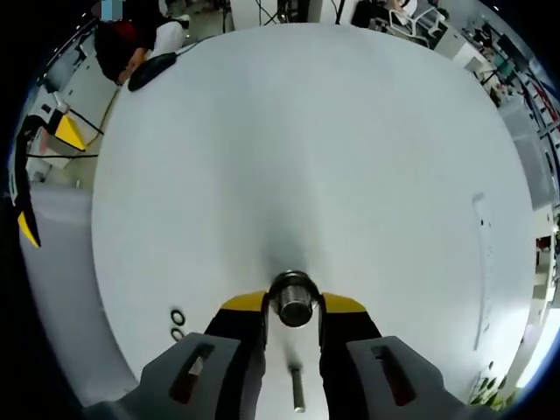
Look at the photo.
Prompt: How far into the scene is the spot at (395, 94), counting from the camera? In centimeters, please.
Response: 20

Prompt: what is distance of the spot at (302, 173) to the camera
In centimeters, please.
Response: 17

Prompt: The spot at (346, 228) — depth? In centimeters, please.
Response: 17

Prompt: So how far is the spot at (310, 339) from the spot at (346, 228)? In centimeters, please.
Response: 11

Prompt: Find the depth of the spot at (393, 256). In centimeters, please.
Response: 16

